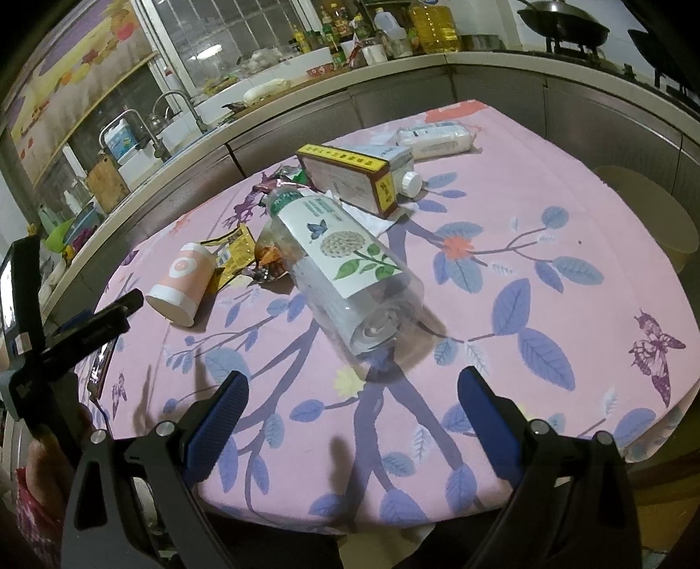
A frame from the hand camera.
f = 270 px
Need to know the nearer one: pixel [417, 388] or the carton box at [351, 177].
pixel [417, 388]

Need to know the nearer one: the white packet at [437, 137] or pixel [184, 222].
white packet at [437, 137]

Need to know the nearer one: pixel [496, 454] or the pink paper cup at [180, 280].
pixel [496, 454]

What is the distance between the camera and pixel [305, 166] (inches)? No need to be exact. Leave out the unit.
11

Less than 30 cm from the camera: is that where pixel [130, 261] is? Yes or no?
No.

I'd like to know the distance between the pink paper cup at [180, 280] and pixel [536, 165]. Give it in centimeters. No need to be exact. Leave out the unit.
43

